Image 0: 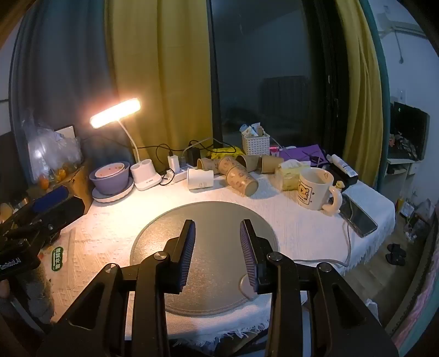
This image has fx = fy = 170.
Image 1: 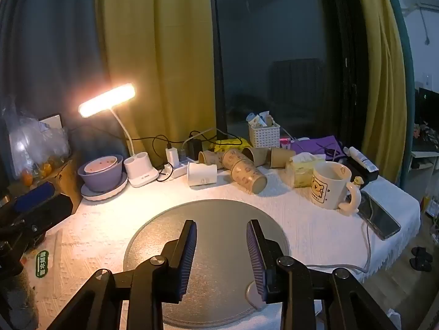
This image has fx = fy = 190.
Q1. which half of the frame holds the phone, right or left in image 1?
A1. right

